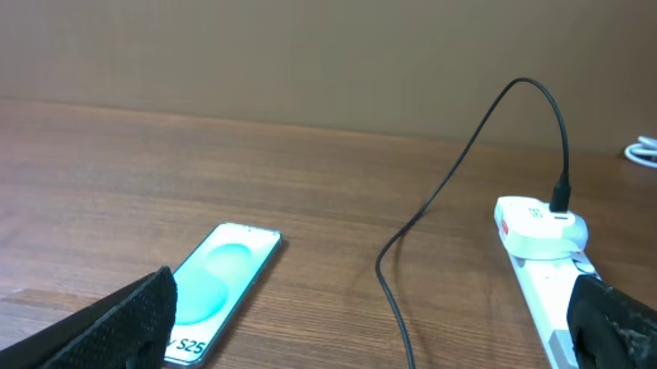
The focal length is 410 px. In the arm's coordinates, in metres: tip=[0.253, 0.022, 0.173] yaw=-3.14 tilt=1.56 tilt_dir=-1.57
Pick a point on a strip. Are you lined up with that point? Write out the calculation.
Strip: at (547, 309)
Going straight down, the gripper lands: below the image
Gap right in the image: about 0.140 m
Gap up in the image: about 0.155 m
Image right, in the arm's axes = (cos(yaw), sin(yaw)) = (cos(-3.14), sin(-3.14)) = (-1.000, -0.002)
Image up, in the arm's axes = (-sin(yaw), cos(yaw)) = (0.002, -1.000)
Move = gap right * image right + gap up * image up = 0.140 * (-1.000, -0.002) + 0.155 * (0.002, -1.000) = (-0.140, -0.155) m
New position = tip + move = (0.253, 0.022) + (-0.140, -0.155) = (0.113, -0.133) m
Length of the move = sqrt((-0.140)^2 + (-0.155)^2) = 0.209 m
Lined up (within 0.02 m)? 0.209 >= 0.02, so no
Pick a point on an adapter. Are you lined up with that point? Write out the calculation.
Adapter: at (537, 227)
Going straight down, the gripper lands: below the image
Gap right in the image: about 0.147 m
Gap up in the image: about 0.216 m
Image right, in the arm's axes = (cos(yaw), sin(yaw)) = (cos(-3.14), sin(-3.14)) = (-1.000, -0.002)
Image up, in the arm's axes = (-sin(yaw), cos(yaw)) = (0.002, -1.000)
Move = gap right * image right + gap up * image up = 0.147 * (-1.000, -0.002) + 0.216 * (0.002, -1.000) = (-0.147, -0.216) m
New position = tip + move = (0.253, 0.022) + (-0.147, -0.216) = (0.106, -0.194) m
Length of the move = sqrt((-0.147)^2 + (-0.216)^2) = 0.261 m
Lined up (within 0.02 m)? 0.261 >= 0.02, so no
